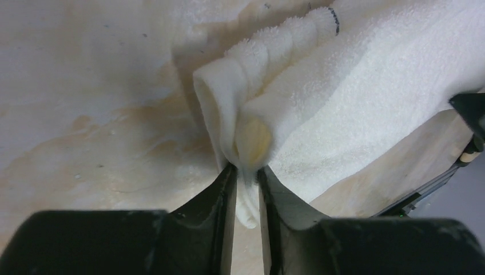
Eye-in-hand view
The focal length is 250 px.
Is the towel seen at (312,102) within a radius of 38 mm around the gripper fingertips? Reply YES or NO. NO.
